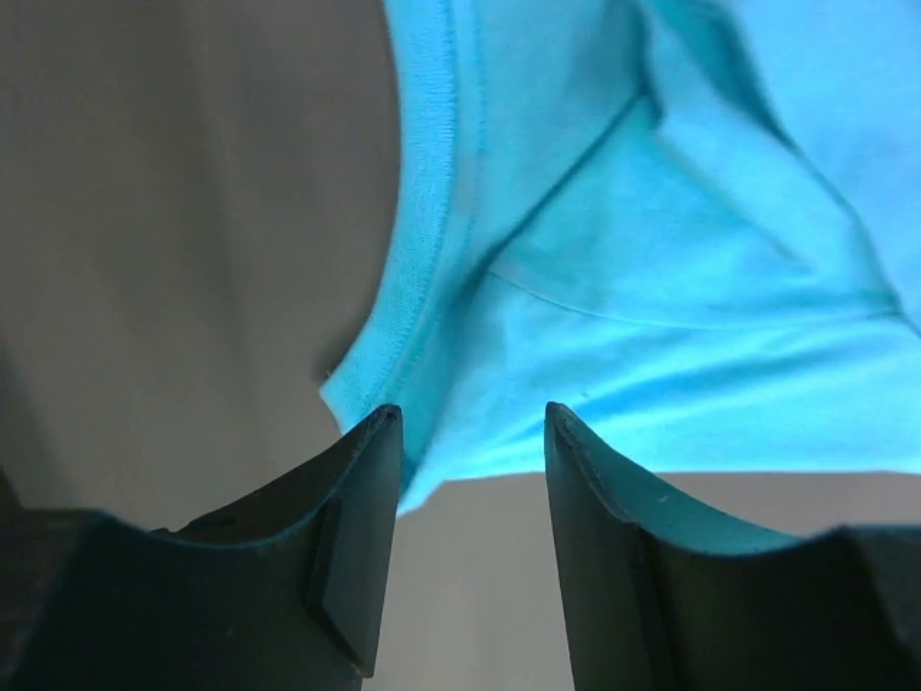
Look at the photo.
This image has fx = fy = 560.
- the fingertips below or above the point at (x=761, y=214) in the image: below
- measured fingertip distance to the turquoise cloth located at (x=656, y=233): 7.4 cm
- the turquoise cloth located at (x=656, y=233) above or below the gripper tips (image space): above
